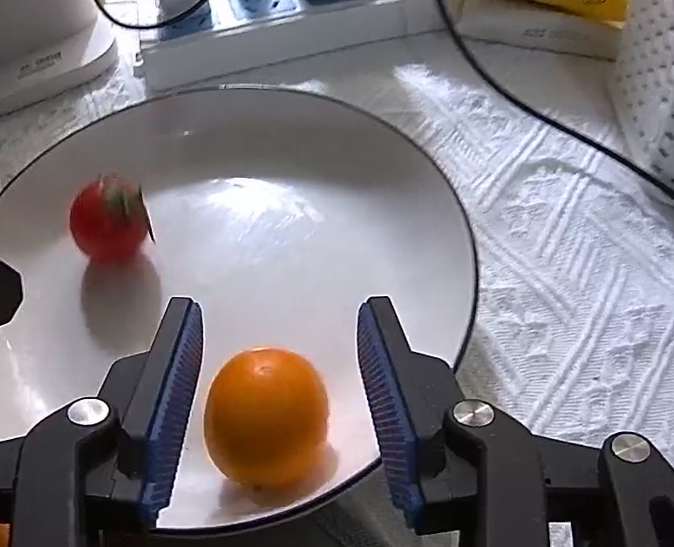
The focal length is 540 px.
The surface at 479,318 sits 182 mm from the camera.
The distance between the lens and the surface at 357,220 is 200 mm.
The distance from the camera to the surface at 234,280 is 186 mm.
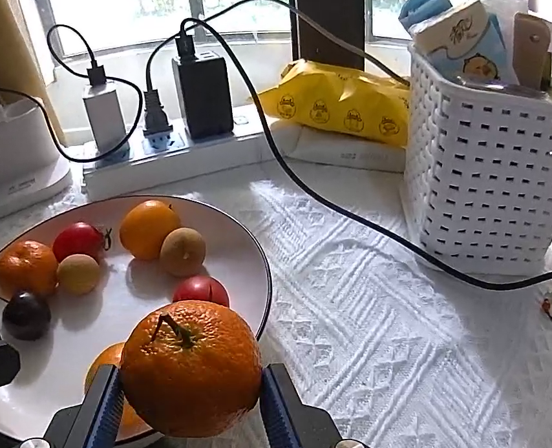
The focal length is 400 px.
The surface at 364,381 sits 177 mm from the camera.
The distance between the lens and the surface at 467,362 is 182 mm.
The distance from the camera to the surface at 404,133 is 299 mm.
